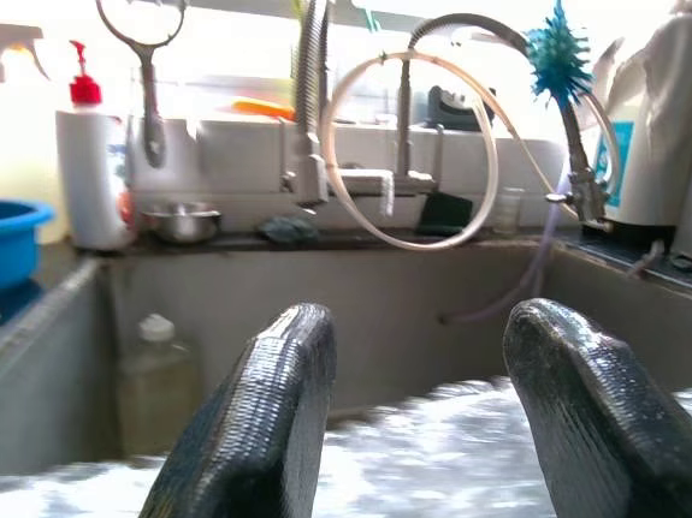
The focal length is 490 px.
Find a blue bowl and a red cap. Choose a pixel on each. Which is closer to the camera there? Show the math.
Blue bowl: pixel (17, 255), depth ≈ 34.6 cm
Red cap: pixel (84, 90), depth ≈ 45.6 cm
Comparison: 34.6 < 45.6
Closer to the camera: blue bowl
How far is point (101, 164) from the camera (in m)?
0.456
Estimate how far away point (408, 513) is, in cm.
12.1
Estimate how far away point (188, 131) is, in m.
0.527
